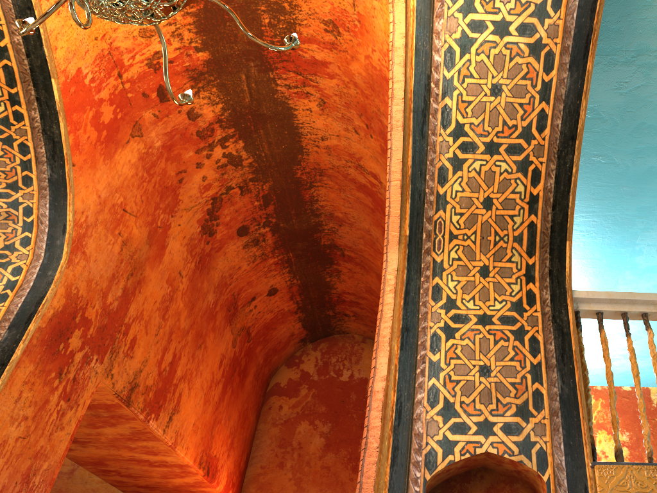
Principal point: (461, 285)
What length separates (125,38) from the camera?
12.3 feet

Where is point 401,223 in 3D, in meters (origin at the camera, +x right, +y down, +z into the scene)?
(-0.39, -0.40, 3.55)

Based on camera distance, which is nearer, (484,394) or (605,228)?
(484,394)

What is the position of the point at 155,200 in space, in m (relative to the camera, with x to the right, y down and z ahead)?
(-2.48, -0.69, 4.42)

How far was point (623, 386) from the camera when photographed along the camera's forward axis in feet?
25.8

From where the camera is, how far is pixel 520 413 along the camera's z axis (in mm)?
3042

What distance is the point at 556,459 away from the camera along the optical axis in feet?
9.52

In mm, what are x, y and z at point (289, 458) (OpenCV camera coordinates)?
(-2193, 2261, 7149)

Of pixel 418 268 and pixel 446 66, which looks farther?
pixel 418 268

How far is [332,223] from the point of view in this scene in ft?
20.5

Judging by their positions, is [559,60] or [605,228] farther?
[605,228]

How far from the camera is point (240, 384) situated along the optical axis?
21.8ft

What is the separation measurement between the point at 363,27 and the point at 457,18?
118 cm

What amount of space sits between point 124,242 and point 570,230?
10.6ft

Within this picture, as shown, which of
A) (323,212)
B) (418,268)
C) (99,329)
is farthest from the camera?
(323,212)

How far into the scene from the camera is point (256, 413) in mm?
7320

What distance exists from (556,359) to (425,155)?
4.99ft

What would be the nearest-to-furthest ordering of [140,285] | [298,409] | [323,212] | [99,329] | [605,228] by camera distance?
[99,329]
[140,285]
[605,228]
[323,212]
[298,409]

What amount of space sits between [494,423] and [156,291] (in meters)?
3.20

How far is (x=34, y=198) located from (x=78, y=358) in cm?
105

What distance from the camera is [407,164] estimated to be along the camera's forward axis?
137 inches

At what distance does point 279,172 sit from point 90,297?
2288 mm

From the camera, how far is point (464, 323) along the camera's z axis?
11.0 ft
